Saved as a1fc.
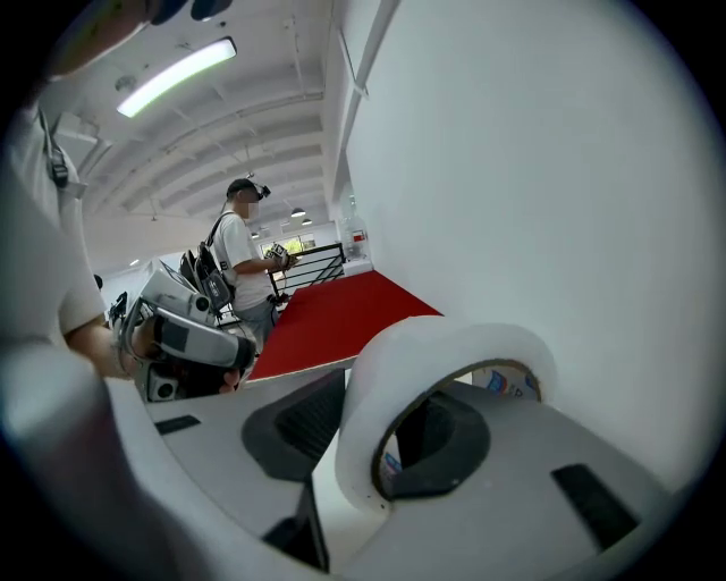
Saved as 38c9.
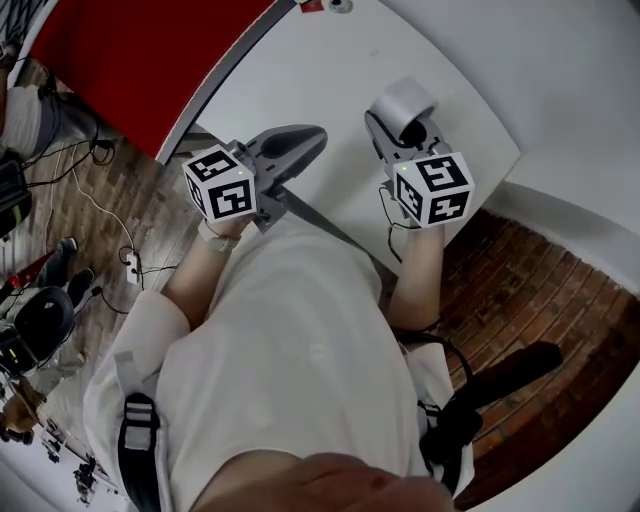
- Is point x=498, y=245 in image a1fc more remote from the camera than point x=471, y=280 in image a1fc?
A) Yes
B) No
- B
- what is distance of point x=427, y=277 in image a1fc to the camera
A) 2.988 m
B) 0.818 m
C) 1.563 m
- B
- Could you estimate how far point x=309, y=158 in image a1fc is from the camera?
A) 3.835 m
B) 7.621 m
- A
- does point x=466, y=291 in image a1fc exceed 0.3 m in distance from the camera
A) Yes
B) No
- A
